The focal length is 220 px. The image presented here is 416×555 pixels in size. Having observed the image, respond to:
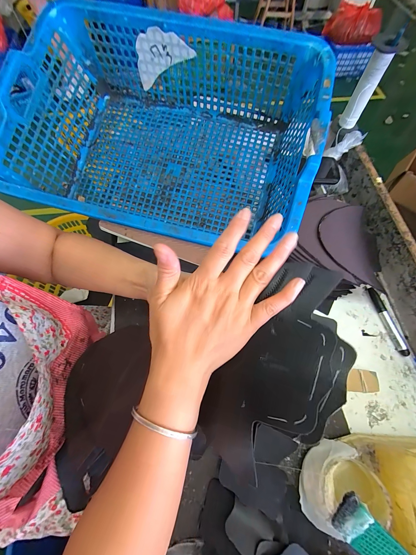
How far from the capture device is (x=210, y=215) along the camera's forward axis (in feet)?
1.497

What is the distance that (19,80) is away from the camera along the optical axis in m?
0.389

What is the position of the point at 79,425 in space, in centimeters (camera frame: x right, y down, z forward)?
(-15.7, 18.5, 25.9)

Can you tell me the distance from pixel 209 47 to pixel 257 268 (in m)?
0.433

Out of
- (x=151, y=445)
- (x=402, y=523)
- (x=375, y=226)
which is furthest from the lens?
(x=375, y=226)

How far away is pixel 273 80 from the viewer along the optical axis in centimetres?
41.5

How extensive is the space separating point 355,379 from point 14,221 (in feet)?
1.779

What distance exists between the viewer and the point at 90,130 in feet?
1.680

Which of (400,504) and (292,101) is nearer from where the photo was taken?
(400,504)

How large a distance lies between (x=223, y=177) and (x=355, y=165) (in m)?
0.307

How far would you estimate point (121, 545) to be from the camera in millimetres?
138

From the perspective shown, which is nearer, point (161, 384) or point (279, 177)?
point (161, 384)

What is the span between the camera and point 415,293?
0.371m

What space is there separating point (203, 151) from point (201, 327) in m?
0.426

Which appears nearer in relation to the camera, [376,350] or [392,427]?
[392,427]

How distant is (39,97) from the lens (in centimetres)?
41.5

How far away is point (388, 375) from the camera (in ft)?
1.171

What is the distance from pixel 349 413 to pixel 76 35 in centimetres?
81.8

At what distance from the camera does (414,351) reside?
0.373 metres

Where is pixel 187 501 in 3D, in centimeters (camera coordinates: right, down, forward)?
(-2.7, 29.7, 26.5)

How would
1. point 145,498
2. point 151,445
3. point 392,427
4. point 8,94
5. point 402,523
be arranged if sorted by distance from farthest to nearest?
1. point 8,94
2. point 392,427
3. point 402,523
4. point 151,445
5. point 145,498

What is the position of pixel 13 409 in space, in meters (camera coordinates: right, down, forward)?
(-0.175, 0.121, 0.191)

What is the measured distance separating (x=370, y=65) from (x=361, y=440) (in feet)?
2.131
